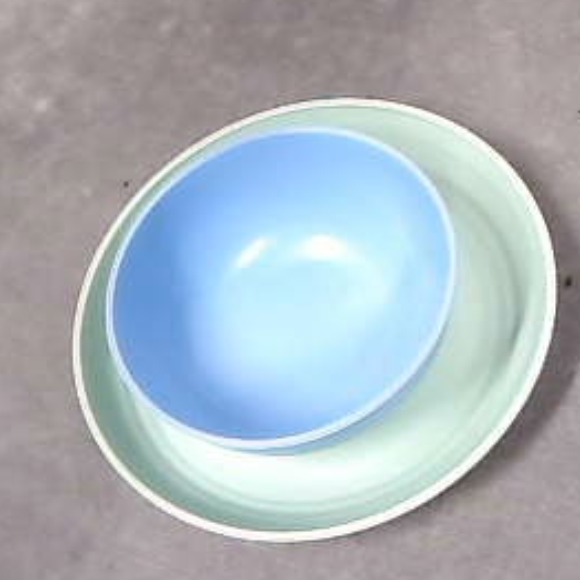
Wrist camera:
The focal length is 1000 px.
For my lab report, what is the width of the green plate? Round it. 20 cm or so.
Depth of the blue bowl from the viewer? Round it. Roughly 44 cm from the viewpoint.
From this vantage point, how far off is the green plate? Round it. About 40 cm.
